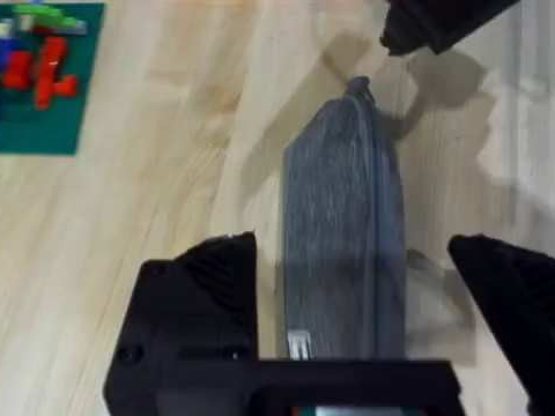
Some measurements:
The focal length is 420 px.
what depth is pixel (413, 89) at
~357 millimetres

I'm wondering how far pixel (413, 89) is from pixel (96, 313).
~313 millimetres

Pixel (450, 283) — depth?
~312 millimetres

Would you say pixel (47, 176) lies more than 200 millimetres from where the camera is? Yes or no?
yes

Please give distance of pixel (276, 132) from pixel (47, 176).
~199 millimetres

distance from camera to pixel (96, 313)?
~319 millimetres

